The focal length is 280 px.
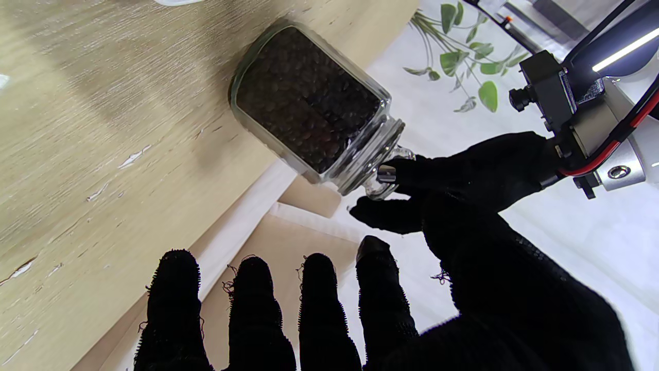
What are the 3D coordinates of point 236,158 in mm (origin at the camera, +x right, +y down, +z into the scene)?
(-128, -38, 408)

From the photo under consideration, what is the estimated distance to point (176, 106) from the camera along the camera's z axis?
0.210 metres

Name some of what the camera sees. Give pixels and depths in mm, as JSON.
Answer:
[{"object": "jar", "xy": [310, 98], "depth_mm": 233}]

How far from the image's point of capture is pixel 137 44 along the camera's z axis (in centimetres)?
14.7

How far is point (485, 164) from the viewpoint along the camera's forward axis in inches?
9.71

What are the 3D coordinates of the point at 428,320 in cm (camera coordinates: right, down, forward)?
(21.5, 28.1, 58.3)

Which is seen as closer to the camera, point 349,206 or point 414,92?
point 349,206

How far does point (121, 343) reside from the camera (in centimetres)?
47.6

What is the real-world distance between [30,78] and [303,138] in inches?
6.60

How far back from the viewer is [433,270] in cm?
61.8

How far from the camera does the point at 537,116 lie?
0.931m

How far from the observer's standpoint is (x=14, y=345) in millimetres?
244

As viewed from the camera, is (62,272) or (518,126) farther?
(518,126)

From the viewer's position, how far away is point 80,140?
0.159 meters

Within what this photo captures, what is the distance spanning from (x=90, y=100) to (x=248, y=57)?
0.124 meters

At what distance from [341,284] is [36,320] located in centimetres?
43.9

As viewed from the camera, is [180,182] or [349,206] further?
[349,206]

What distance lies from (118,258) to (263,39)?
0.902 feet
